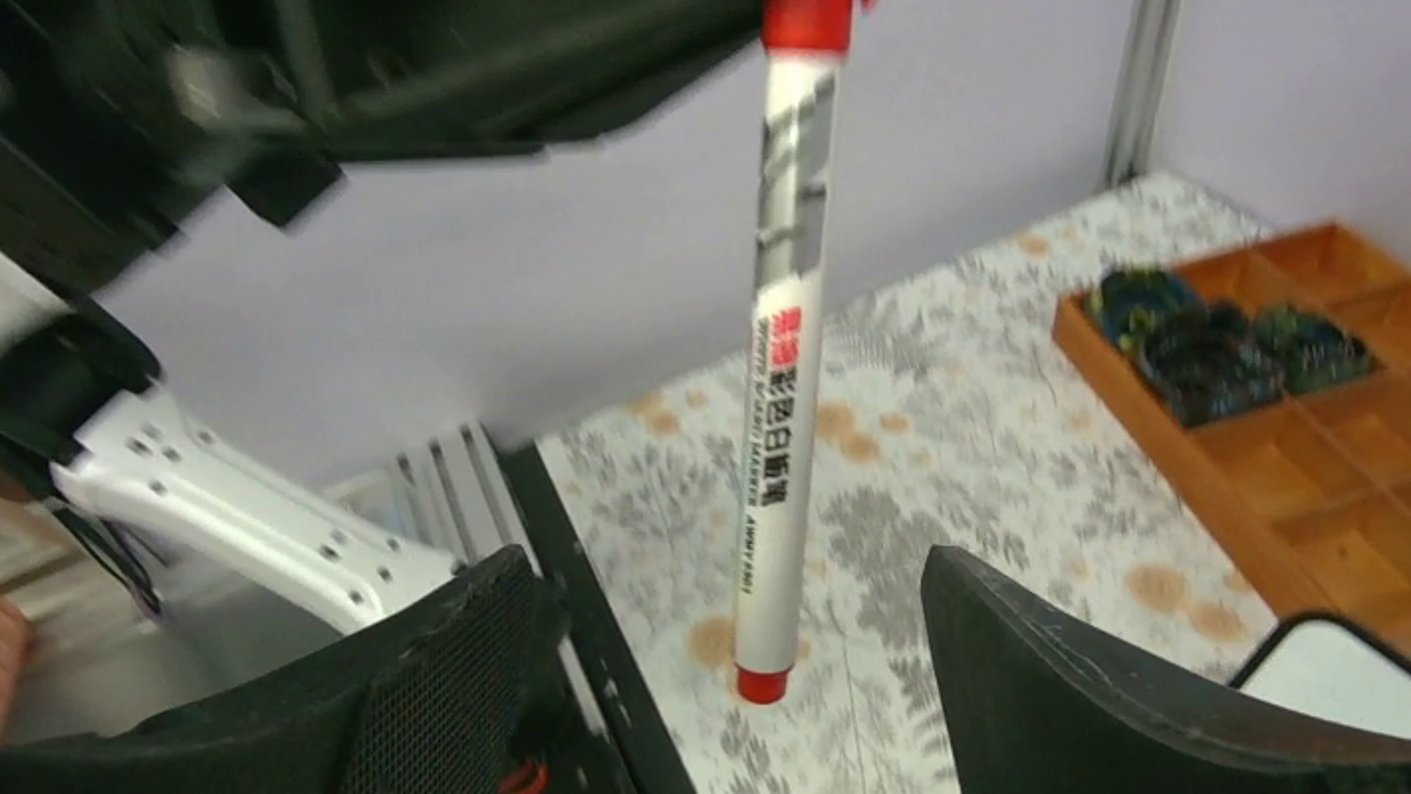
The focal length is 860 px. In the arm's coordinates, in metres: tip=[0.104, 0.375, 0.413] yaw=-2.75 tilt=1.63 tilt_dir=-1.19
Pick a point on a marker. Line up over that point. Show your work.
Marker: at (778, 370)
Spot straight below the gripper: below the image
Gap right in the image ≈ 0.012 m
Gap up in the image ≈ 0.003 m
Image right, in the arm's axes = (cos(yaw), sin(yaw)) = (cos(-2.75), sin(-2.75)) = (-0.924, -0.382)
Image up, in the arm's axes = (-sin(yaw), cos(yaw)) = (0.382, -0.924)
Move = gap right * image right + gap up * image up = 0.012 * (-0.924, -0.382) + 0.003 * (0.382, -0.924) = (-0.010, -0.007) m
Goal = tip + move = (0.104, 0.375) + (-0.010, -0.007) = (0.094, 0.368) m
Distance to move = sqrt((-0.010)^2 + (-0.007)^2) = 0.012 m
Already lined up (within 0.02 m)? 0.012 < 0.02, so yes
